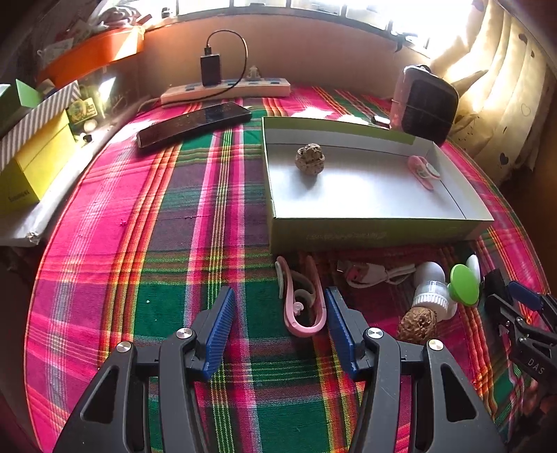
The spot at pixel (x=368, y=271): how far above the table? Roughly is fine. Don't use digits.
Eighteen millimetres.
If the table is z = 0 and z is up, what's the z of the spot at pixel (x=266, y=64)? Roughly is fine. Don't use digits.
Forty-six millimetres.
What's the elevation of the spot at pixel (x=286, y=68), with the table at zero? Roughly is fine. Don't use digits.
Thirty-six millimetres.
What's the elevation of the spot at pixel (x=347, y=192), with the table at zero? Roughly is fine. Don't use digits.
Zero millimetres.
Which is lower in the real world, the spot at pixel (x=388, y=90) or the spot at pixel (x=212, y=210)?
The spot at pixel (x=212, y=210).
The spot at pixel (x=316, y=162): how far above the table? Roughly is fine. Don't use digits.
Twenty-two millimetres.
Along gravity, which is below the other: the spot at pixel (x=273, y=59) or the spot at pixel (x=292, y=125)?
The spot at pixel (x=292, y=125).
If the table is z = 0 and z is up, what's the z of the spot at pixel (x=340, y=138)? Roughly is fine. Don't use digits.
Sixteen millimetres.
